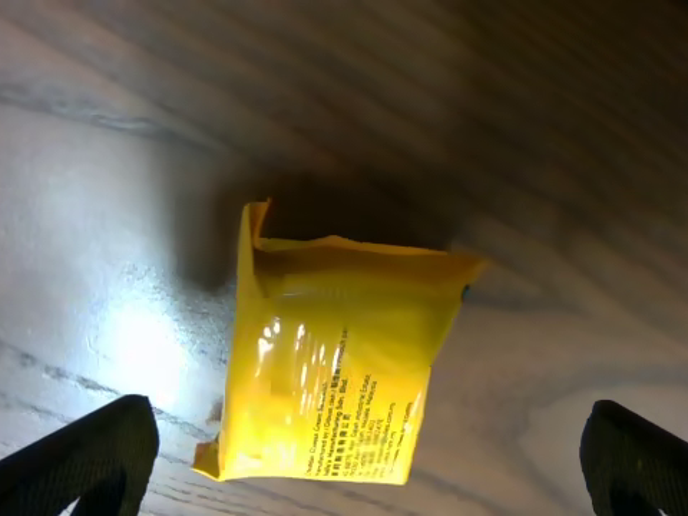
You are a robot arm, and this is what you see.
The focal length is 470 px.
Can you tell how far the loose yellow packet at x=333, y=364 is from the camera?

Approximately 102 mm

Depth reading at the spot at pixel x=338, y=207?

Approximately 123 mm

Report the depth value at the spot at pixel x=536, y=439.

Approximately 155 mm

